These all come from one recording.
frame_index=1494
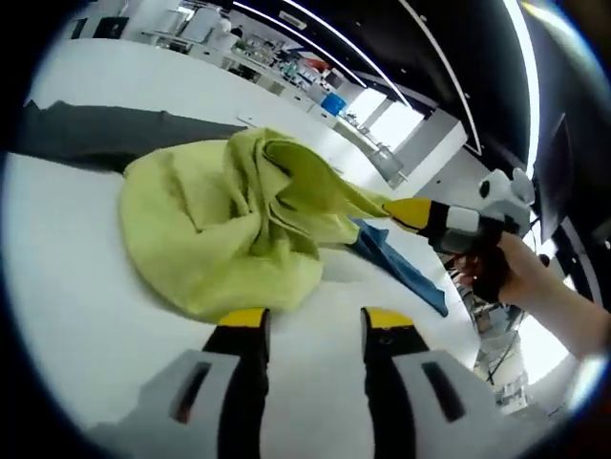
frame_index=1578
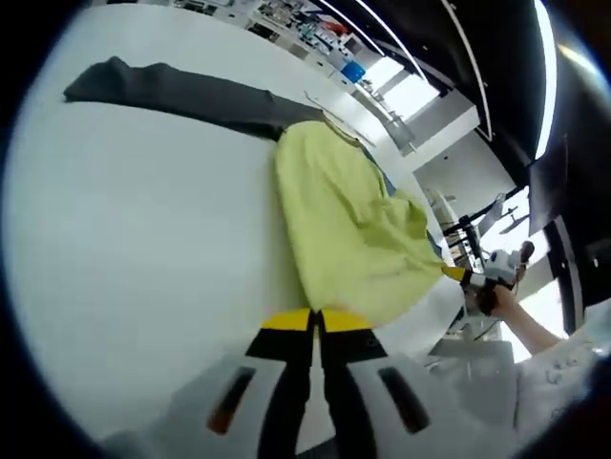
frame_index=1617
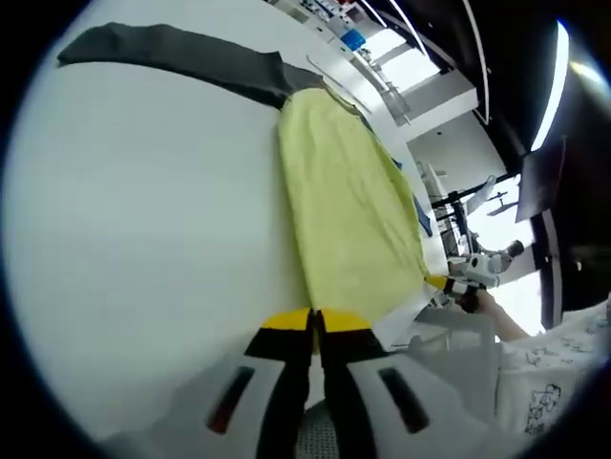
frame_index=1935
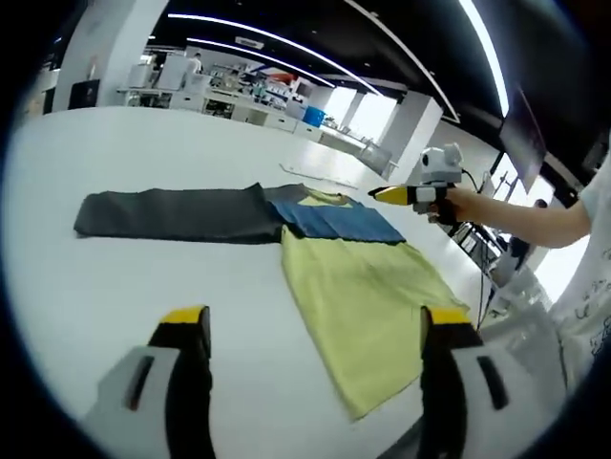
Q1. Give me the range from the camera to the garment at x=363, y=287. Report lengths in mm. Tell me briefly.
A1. Estimated at 273 millimetres.

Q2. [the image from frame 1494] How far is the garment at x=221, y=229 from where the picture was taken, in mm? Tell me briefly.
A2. Roughly 128 millimetres.

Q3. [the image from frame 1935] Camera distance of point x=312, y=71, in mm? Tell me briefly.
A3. 5520 millimetres.

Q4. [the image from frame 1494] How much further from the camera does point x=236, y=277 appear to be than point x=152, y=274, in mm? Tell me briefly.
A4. About 40 millimetres further away.

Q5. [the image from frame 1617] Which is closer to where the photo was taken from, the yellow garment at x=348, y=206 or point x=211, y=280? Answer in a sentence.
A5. Point x=211, y=280 is closer to the camera.

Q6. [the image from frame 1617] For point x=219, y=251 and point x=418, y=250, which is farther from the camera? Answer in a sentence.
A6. Point x=418, y=250 is more distant.

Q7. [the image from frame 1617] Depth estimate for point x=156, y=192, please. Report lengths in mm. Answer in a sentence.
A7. It's about 91 millimetres away.

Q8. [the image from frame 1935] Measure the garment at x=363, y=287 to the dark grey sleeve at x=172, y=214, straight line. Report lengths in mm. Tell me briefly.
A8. Looks like 286 millimetres.

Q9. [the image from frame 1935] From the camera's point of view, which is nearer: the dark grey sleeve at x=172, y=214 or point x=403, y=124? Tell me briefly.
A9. The dark grey sleeve at x=172, y=214.

